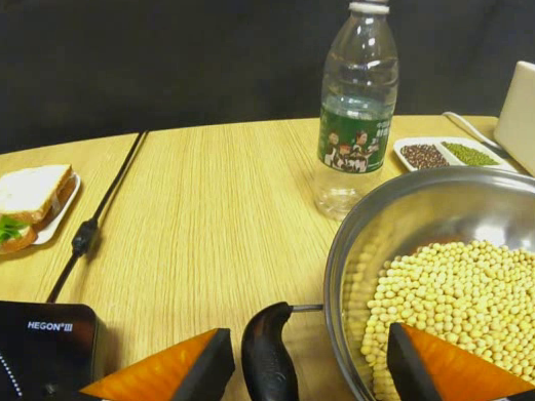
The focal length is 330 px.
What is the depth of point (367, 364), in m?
0.161
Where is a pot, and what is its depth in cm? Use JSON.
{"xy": [447, 204], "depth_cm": 24.0}
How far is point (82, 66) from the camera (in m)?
0.374
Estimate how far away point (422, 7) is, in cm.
43.2
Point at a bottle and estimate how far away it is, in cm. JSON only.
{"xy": [359, 81], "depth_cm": 23.8}
